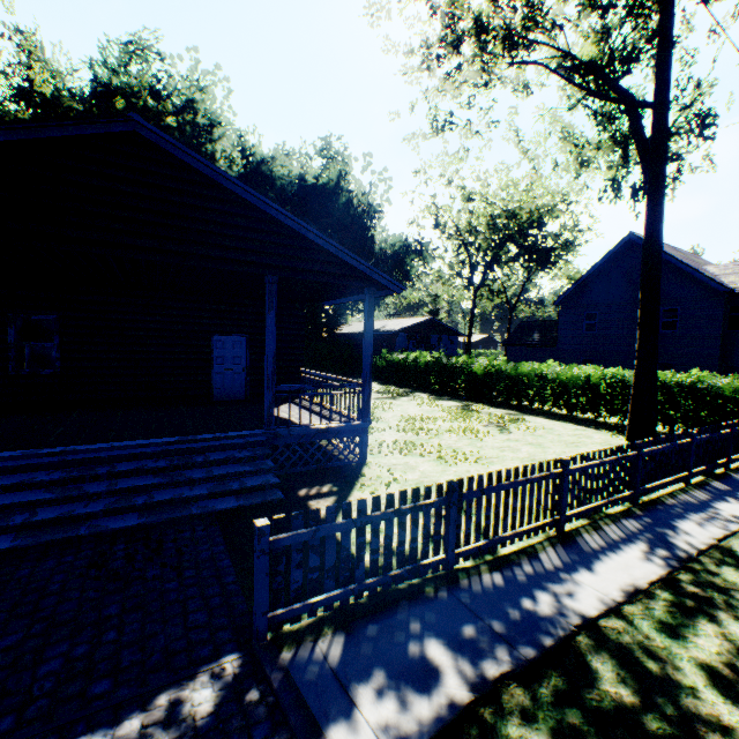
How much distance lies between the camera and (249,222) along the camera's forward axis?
7711 mm

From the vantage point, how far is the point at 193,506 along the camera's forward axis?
252 inches

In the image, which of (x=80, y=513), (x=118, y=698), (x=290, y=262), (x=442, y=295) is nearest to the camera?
(x=118, y=698)

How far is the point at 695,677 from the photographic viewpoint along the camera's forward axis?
3.43 m

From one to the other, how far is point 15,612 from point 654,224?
17002 millimetres

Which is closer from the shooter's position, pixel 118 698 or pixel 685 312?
pixel 118 698

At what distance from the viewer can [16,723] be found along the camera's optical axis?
9.57 feet

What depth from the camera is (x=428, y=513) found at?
4.79m

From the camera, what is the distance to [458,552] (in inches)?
200

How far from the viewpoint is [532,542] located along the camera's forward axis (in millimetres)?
5934

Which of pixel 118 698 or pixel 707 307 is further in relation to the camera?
pixel 707 307

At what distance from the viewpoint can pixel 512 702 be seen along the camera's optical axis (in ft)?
10.3

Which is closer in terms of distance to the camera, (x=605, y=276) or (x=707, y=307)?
(x=707, y=307)

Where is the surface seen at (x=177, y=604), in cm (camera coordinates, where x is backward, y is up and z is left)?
(-427, -272, 222)

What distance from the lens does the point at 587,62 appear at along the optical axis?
14.6 metres

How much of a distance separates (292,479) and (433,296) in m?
71.7

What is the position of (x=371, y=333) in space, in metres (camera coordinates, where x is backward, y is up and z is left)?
(-9.40, 0.93, -0.04)

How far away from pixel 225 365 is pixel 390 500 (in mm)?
9599

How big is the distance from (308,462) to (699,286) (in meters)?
26.4

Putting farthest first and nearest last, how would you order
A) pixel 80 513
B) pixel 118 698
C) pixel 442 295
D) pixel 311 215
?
pixel 442 295 > pixel 311 215 > pixel 80 513 > pixel 118 698

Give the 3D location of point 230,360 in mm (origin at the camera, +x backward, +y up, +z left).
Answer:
(-12484, 293, 4701)

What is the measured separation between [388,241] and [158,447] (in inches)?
1668

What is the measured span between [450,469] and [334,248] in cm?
601
